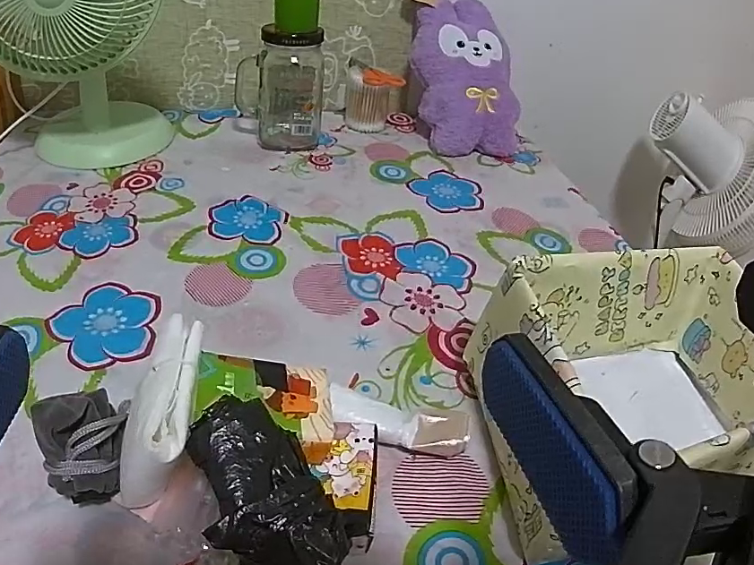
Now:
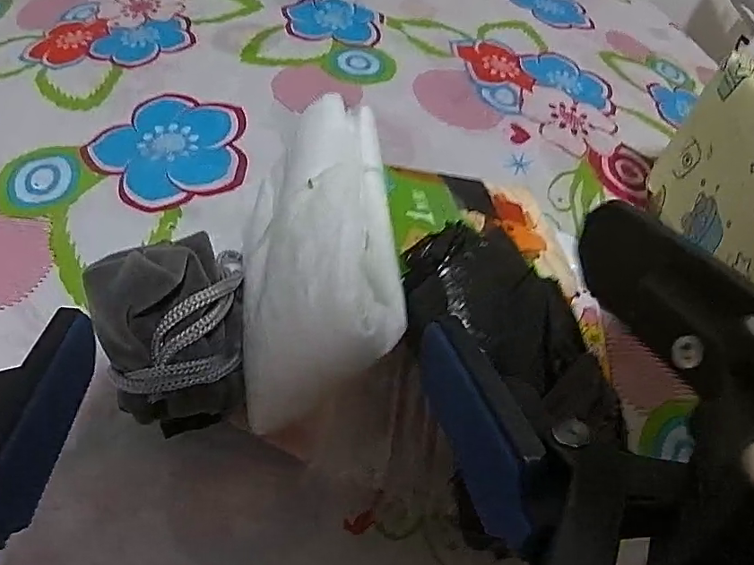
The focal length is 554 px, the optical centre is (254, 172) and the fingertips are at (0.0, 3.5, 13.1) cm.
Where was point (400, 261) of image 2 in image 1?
[191, 415]
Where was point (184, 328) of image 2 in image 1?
[83, 441]
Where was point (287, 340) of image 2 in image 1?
[132, 453]
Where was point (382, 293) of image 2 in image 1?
[174, 431]
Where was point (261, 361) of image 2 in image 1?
[125, 464]
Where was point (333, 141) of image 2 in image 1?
[171, 344]
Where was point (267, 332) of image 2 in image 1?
[125, 447]
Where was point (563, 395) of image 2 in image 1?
[271, 500]
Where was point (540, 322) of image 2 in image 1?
[271, 457]
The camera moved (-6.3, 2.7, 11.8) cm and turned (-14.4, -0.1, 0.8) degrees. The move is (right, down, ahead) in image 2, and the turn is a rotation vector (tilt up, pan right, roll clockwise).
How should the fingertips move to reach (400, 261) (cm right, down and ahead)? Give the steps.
In image 1: (191, 415)
Lens distortion: large, but it has little effect on this depth
Without the rotation = (191, 415) rotated by (14.4, 0.1, -0.8) degrees = (199, 263)
Shift in x = 199 - 400 = -201 px
Pixels from centre = 199 - 254 = -55 px
Depth = (focal length * move right - pixels from centre * move ahead) / shift = (554 * (-6.3) - (-55) * 11.8) / (-201) = (-3490.2 - (-649)) / (-201) = -2841.2 / (-201) = 14.1 cm
Right of the camera: about 3.8 cm
Down from the camera: about 2.4 cm
Offset = (right, down, depth) - fingertips = (3.8, 2.4, 14.1) - (0.0, 3.5, 13.1) = (3.8, -1.1, 1.0) cm
Would closing now pinch that exact spot? maybe
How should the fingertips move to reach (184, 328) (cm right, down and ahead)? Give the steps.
In image 1: (83, 441)
Lens distortion: too large to triangulate
Depth by eye: about 15.2 cm
Right of the camera = (x - centre x) * depth / focal length = (184 - 254) * 15.2 / 554 = -1.9 cm
Down from the camera = (y - centre y) * depth / focal length = (328 - 172) * 15.2 / 554 = 4.3 cm
Offset = (right, down, depth) - fingertips = (-1.9, 4.3, 15.2) - (0.0, 3.5, 13.1) = (-1.9, 0.8, 2.1) cm
Would closing now pinch that exact spot? no
